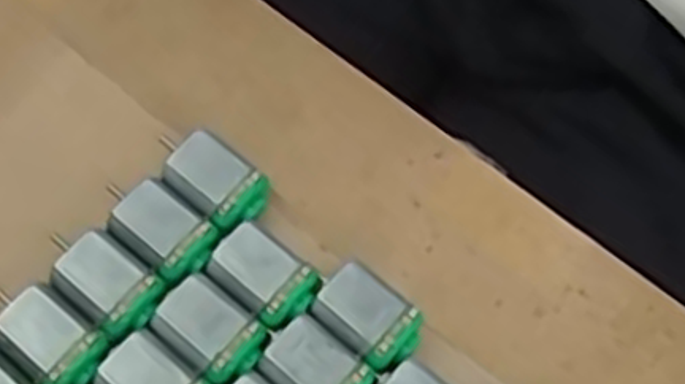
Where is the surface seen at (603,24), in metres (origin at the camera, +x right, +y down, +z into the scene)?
(0.101, -0.065, 0.395)

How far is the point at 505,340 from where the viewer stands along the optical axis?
0.895 feet

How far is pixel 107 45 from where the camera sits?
29.9 cm

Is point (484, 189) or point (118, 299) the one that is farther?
point (484, 189)

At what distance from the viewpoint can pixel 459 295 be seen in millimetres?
277

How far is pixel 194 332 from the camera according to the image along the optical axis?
25.1cm

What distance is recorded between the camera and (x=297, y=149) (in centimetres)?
28.9

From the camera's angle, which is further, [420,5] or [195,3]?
[420,5]

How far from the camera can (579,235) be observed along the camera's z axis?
0.287 metres

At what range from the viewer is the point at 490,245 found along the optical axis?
0.284 meters

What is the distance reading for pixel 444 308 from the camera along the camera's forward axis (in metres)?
0.276

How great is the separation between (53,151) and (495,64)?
21.2 cm

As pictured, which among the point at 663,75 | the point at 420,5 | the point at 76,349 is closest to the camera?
the point at 76,349

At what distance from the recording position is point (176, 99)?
0.963ft

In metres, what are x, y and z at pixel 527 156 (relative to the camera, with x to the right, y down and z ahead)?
(0.076, -0.015, 0.421)

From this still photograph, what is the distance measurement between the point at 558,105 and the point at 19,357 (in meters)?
0.250

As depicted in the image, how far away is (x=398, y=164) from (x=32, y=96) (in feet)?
0.347

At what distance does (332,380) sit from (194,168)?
0.066 m

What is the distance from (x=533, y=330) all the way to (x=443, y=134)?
0.061 m

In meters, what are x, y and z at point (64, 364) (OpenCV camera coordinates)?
(-0.066, 0.041, 0.244)

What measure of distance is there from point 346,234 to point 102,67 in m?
0.087

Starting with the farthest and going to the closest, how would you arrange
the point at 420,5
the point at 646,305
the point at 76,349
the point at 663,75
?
the point at 420,5, the point at 663,75, the point at 646,305, the point at 76,349

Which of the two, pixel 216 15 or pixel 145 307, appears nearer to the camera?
pixel 145 307
